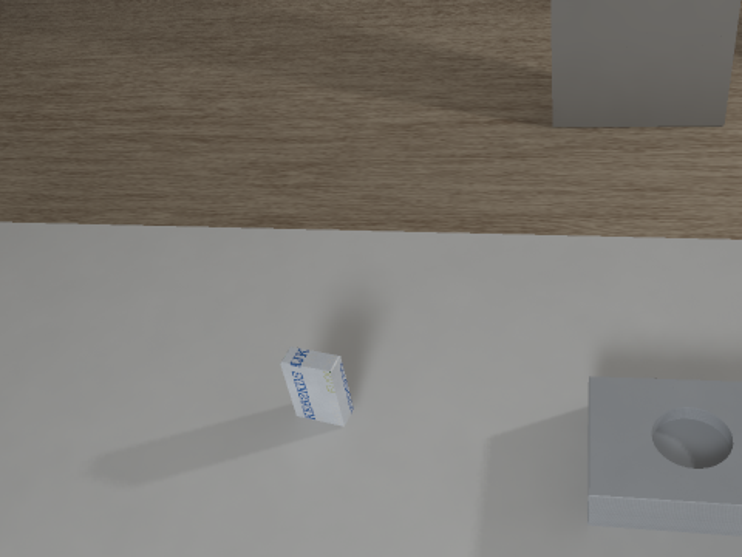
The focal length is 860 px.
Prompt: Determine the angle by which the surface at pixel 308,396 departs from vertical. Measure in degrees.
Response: 0

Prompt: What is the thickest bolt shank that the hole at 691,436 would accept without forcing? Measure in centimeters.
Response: 4.5

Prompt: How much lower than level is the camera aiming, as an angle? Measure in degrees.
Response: 40

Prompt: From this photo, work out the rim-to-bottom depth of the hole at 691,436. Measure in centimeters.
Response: 1.1

